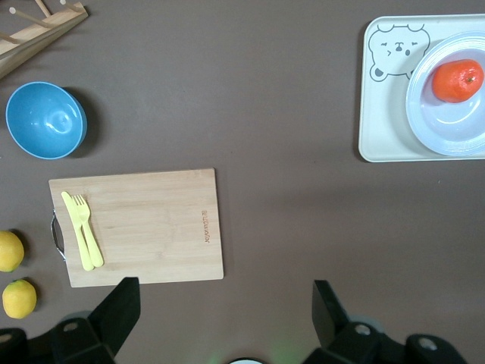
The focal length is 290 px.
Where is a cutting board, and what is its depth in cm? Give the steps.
Location: (154, 221)
Edges: (62, 234), (218, 223)
Span in pixels = sqrt((218 - 62)^2 + (234 - 223)^2) = 156 px
Real span: about 32.4 cm
Distance = focal length * real span / span in pixels = 290 * 32.4 / 156 = 60.2 cm
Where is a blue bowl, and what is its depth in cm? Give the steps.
Location: (46, 119)
Edges: (19, 146), (70, 95)
Span in pixels = sqrt((70 - 19)^2 + (146 - 95)^2) = 72 px
Real span: about 13.1 cm
Distance = focal length * real span / span in pixels = 290 * 13.1 / 72 = 52.8 cm
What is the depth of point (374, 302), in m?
0.66
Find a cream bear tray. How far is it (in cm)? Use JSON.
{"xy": [396, 41], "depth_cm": 54.5}
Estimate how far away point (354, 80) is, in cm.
55.9
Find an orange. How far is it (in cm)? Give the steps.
Location: (458, 79)
Edges: (454, 62), (462, 101)
Span in pixels = sqrt((462 - 454)^2 + (101 - 62)^2) = 40 px
Real span: about 7.2 cm
Distance = focal length * real span / span in pixels = 290 * 7.2 / 40 = 52.2 cm
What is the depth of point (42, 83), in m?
0.51
